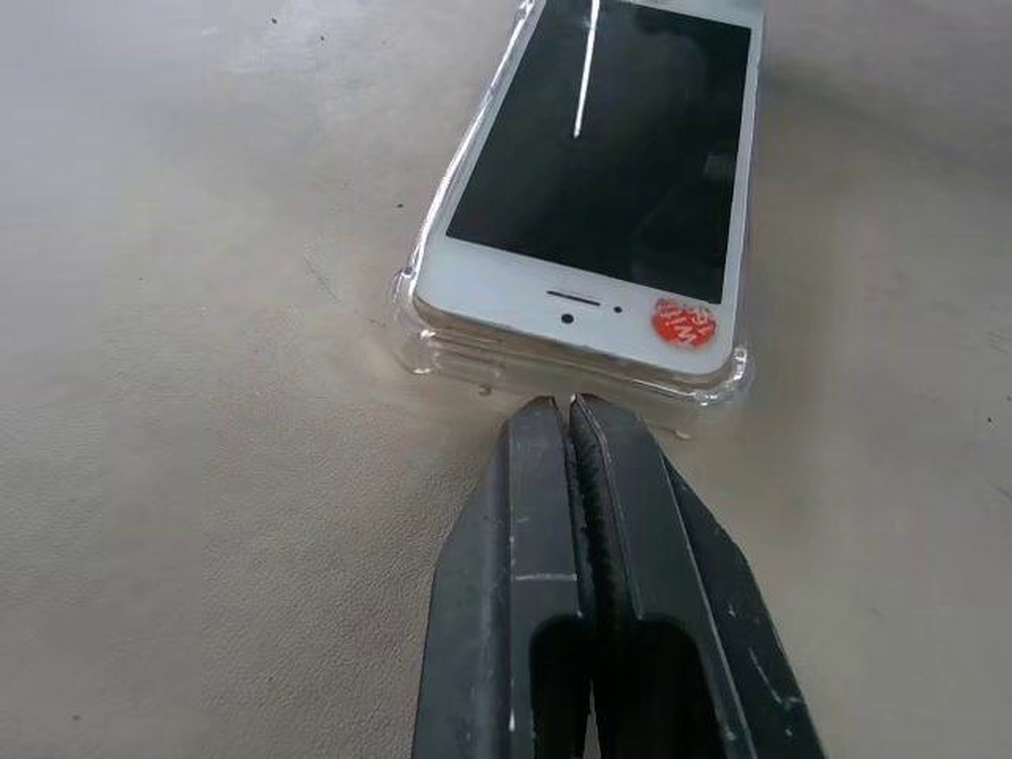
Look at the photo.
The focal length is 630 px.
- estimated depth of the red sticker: 4.2 inches
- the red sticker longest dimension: 0.4 inches
